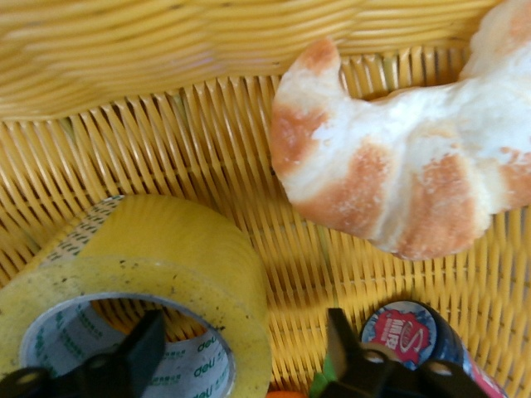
With x counting up from the image's left edge, would assigning the tape seen at (158,249)'s x to the croissant seen at (398,183) by mistake give an x that is too large or too small?
[A] too large
[B] too small
Answer: [B] too small
Of the tape seen at (158,249) and the croissant seen at (398,183), how many sit further right in the photo than the croissant seen at (398,183): none or one?
[A] none
[B] one
Answer: [A] none
When a scanner sweeps this picture from top to bottom, does it reach the croissant seen at (398,183) later than the tape seen at (158,249)?
[A] yes
[B] no
Answer: [B] no
